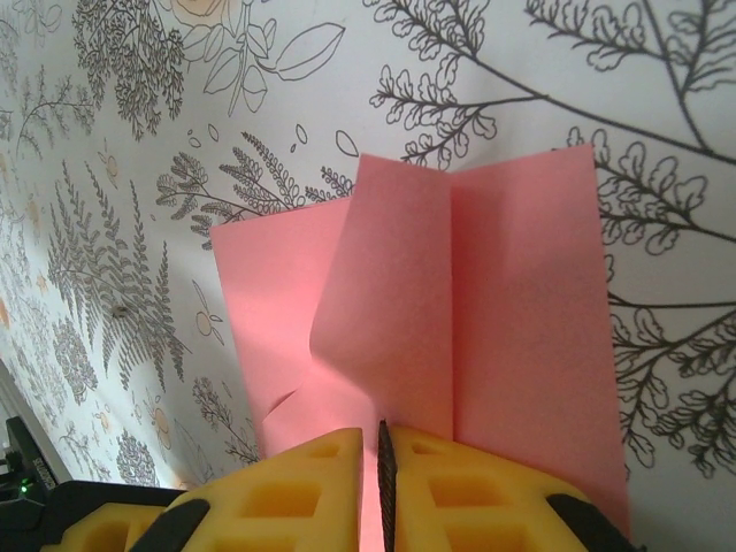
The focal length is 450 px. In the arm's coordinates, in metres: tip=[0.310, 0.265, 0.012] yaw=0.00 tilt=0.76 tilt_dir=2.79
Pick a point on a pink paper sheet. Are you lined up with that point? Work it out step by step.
Pink paper sheet: pixel (361, 328)
Where the gripper would land, going straight down: (377, 446)
Error right in the image ≈ -0.001 m
Error up in the image ≈ 0.026 m
Image right, in the arm's axes = (cos(yaw), sin(yaw)) = (cos(0.00), sin(0.00)) = (1.000, 0.000)
Image up, in the arm's axes = (-sin(yaw), cos(yaw)) = (0.000, 1.000)
Move = error right * image right + error up * image up = -0.001 * (1.000, 0.000) + 0.026 * (0.000, 1.000) = (-0.001, 0.026) m
Goal = tip + move = (0.310, 0.265) + (-0.001, 0.026) = (0.309, 0.291) m
Length of the move = sqrt((-0.001)^2 + 0.026^2) = 0.026 m
Lined up (within 0.02 m)? 0.026 >= 0.02, so no
